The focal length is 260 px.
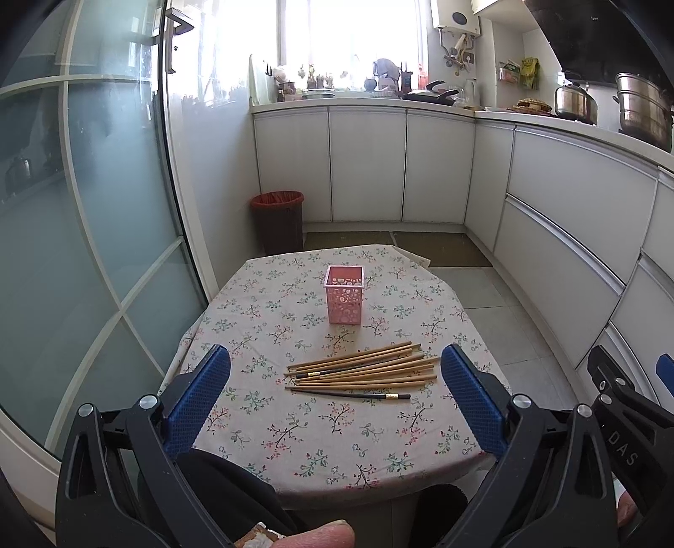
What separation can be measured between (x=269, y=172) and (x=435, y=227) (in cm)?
100.8

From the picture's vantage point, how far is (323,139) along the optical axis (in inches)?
47.43

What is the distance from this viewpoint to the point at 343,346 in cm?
48.7

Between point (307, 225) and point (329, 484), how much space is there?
1365 millimetres

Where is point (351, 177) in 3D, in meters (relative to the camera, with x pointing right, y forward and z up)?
(0.075, 1.320, 0.526)

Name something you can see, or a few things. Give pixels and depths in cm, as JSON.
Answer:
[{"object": "counter", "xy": [365, 104], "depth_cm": 108.7}, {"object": "pink perforated basket", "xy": [345, 300], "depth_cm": 50.2}]

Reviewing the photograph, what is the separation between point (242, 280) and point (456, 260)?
1043mm

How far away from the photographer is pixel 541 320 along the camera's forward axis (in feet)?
2.521

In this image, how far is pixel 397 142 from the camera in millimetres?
1199

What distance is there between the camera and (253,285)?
668mm

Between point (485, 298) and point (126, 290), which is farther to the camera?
point (485, 298)

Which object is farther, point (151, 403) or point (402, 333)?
point (402, 333)

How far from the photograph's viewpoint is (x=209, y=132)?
0.753m

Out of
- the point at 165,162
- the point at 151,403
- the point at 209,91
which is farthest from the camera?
the point at 209,91

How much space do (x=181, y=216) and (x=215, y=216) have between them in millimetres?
417

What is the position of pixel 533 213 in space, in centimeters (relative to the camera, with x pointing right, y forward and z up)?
(75.4, 76.8, 23.8)

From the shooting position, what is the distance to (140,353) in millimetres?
337

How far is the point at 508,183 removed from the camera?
91.7 cm
